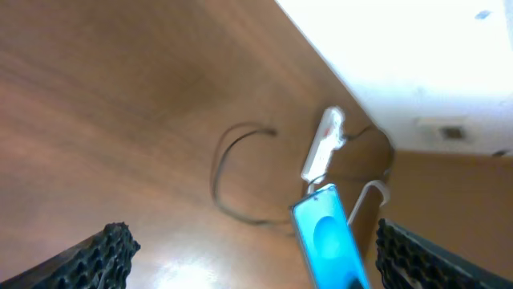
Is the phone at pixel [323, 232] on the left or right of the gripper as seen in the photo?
right
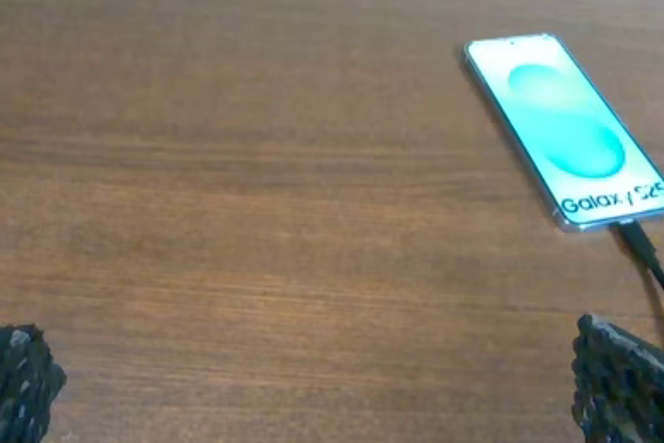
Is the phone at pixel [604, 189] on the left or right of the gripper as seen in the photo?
right
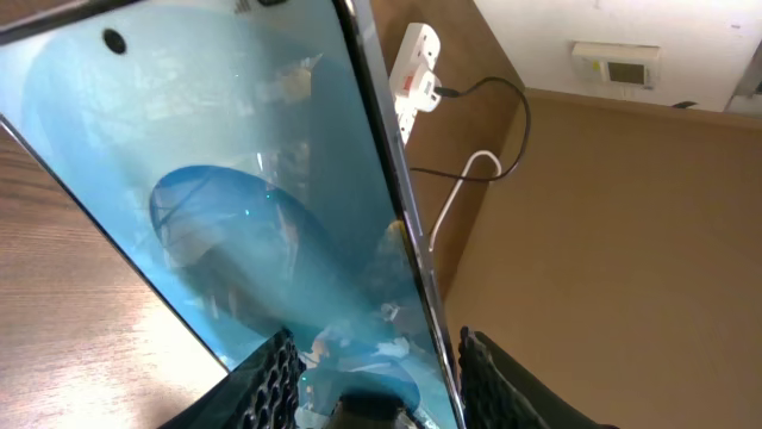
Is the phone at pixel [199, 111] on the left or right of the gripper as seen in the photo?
left
